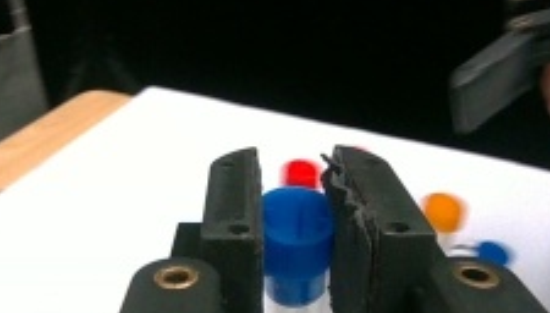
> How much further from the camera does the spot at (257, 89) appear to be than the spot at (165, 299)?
Close to 123.9 cm.
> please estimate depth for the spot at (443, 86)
Roughly 108.5 cm from the viewpoint.
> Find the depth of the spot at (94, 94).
It's about 68.5 cm away.
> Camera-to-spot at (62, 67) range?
Roughly 152.0 cm from the viewpoint.
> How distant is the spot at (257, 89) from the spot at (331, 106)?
Estimated: 19.3 cm.
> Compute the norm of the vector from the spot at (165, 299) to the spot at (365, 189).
The distance is about 3.5 cm.
